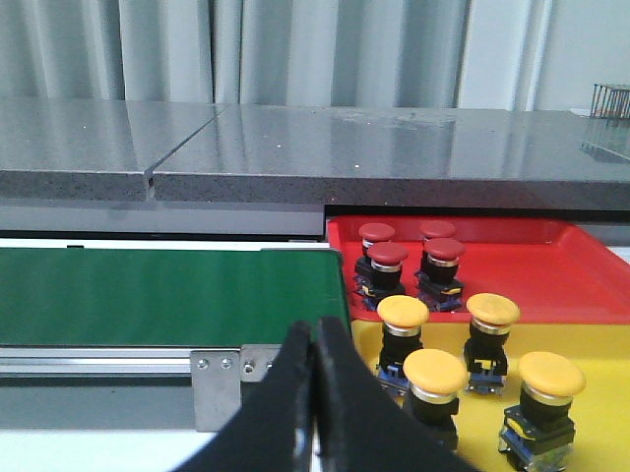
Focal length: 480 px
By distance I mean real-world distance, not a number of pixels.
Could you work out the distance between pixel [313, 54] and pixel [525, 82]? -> approximately 51 cm
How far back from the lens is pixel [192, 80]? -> approximately 117 cm
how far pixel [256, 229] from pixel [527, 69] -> approximately 87 cm
